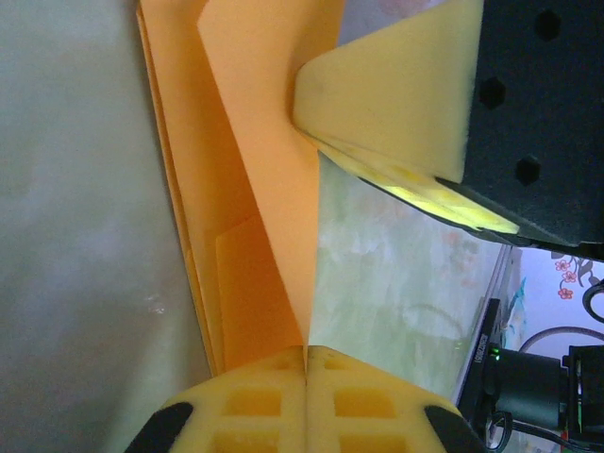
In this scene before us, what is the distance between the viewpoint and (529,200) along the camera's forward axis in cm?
7.4

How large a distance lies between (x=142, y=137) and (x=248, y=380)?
49 mm

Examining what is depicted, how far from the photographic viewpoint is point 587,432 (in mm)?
285

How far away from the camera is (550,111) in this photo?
0.072 metres

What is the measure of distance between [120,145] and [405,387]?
68 millimetres

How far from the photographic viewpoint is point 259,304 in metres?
0.085

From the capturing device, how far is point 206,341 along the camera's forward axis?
0.260 feet

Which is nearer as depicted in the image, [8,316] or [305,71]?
[8,316]

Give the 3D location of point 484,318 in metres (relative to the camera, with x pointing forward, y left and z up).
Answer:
(0.395, -0.196, -0.099)

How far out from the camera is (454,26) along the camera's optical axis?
6.8 centimetres

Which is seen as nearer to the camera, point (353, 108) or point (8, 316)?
point (8, 316)

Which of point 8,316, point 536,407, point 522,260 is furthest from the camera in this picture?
point 522,260

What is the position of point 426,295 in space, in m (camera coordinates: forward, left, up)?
(0.214, -0.072, -0.040)

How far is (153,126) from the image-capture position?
0.068 meters

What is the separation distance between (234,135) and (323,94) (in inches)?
0.84

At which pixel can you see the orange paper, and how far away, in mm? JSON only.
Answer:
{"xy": [245, 189], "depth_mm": 82}

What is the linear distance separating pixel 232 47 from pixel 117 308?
53 millimetres

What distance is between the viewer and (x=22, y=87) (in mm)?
51
